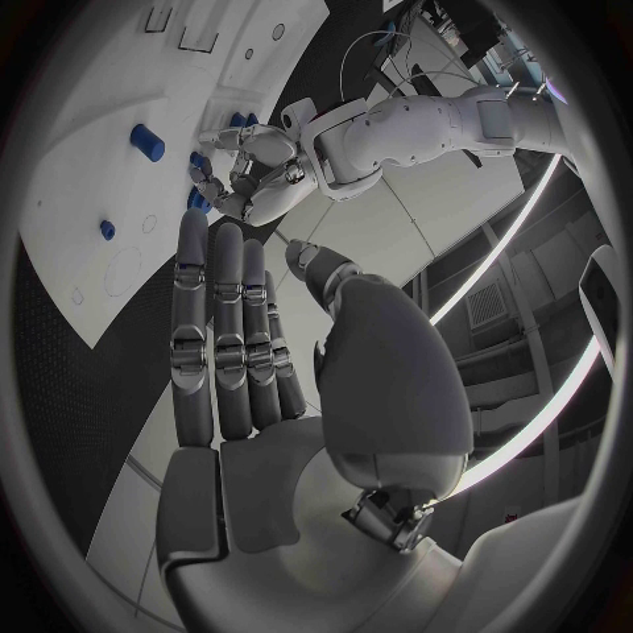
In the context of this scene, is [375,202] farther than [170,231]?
Yes

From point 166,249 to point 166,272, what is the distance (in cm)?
5.1

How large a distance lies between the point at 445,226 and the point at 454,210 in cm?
12.1

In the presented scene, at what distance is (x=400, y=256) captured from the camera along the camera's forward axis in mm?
1171

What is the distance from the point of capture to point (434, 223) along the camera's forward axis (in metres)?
1.021

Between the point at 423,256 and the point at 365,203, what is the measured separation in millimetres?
524

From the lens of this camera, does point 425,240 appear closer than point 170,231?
No

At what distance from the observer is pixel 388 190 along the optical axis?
1.032 meters

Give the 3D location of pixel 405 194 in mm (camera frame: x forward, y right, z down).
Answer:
(1007, 640, -657)

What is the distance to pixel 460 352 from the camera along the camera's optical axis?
1.884 meters

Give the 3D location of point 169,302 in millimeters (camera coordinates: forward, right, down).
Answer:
(335, -326, -24)

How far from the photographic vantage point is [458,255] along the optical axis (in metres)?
2.065

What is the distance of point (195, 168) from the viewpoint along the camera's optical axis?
0.179 meters

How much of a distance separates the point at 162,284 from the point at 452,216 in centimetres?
155.3

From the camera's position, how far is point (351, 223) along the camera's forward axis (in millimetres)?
1181

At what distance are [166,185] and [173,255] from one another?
134 millimetres

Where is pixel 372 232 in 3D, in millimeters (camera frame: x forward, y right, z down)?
(1161, 431, -465)

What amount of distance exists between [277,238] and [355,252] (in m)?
0.605

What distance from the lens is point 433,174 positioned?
0.899 m

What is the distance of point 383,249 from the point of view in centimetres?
118.5

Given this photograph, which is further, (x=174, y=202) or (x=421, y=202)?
(x=421, y=202)
